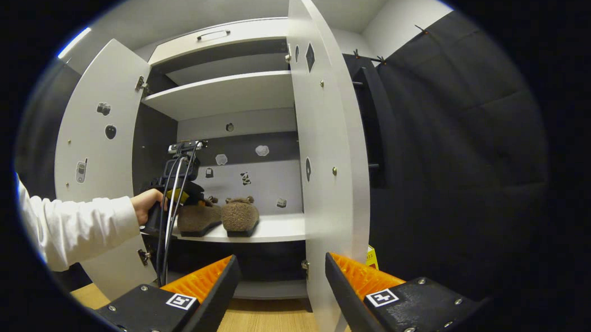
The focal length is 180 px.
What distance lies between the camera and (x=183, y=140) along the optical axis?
644 mm

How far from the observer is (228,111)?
64.9cm

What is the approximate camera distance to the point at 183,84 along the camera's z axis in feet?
2.002

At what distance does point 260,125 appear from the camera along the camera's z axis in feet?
2.221

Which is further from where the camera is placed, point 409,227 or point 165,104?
point 409,227

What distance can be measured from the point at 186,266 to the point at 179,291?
0.563 meters

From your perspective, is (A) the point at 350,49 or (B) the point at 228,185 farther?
(A) the point at 350,49

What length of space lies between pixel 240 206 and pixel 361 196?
0.302 m

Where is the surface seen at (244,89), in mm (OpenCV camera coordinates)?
(-153, -275, 502)

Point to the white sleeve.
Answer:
(76, 229)

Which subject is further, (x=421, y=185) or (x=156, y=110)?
(x=421, y=185)

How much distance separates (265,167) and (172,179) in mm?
379

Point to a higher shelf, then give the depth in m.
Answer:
[223, 95], 0.515 m

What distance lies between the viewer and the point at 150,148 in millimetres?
460

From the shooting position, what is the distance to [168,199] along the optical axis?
0.300 meters

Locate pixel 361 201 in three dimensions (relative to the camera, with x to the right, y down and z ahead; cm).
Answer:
(5.3, 3.1, 13.5)

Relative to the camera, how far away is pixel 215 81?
1.406 feet

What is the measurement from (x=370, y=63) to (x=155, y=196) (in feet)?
4.544

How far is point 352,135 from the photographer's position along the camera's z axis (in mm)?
138
